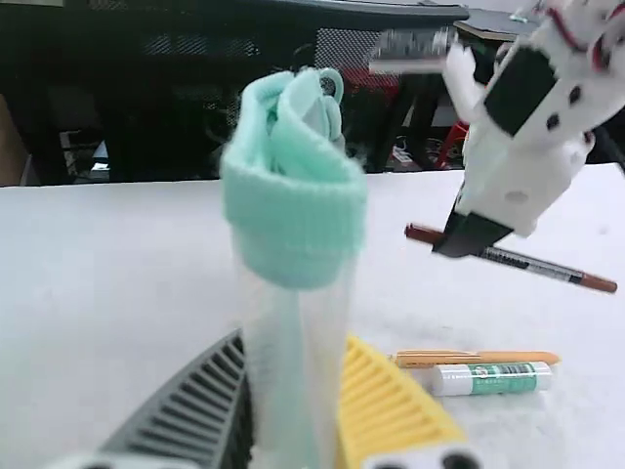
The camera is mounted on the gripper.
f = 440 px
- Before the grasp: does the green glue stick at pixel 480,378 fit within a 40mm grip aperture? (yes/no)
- yes
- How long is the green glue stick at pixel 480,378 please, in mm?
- about 80mm
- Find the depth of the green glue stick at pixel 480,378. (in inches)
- about 11.5in
